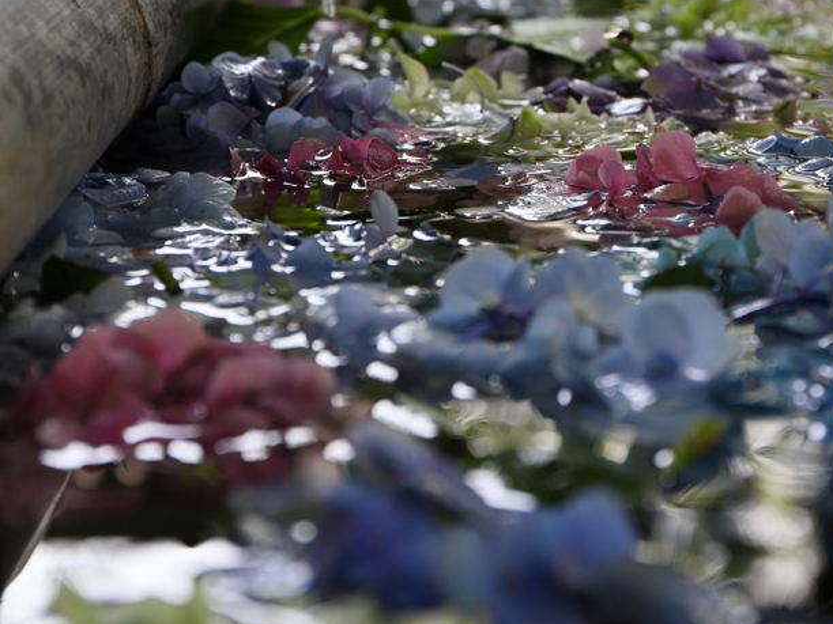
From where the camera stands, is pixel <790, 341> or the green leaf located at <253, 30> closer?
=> Pixel <790, 341>
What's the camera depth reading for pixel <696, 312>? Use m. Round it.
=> Approx. 1.01 meters
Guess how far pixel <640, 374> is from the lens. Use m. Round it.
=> Approx. 1.02 meters
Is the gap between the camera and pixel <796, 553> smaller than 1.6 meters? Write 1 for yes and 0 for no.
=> 1
